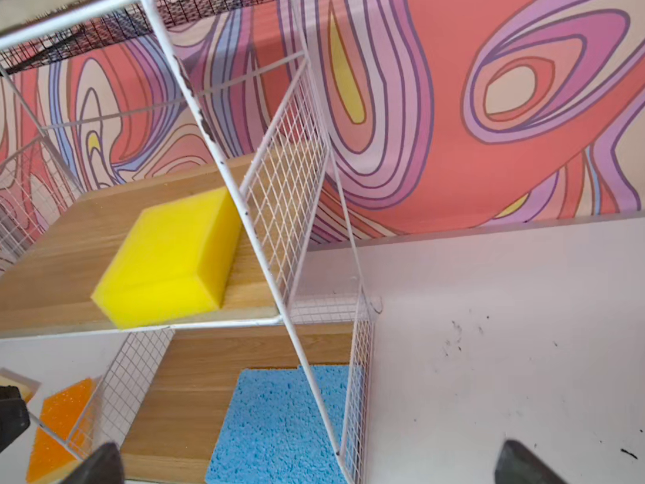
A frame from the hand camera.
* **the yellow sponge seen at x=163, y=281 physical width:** 8.4cm.
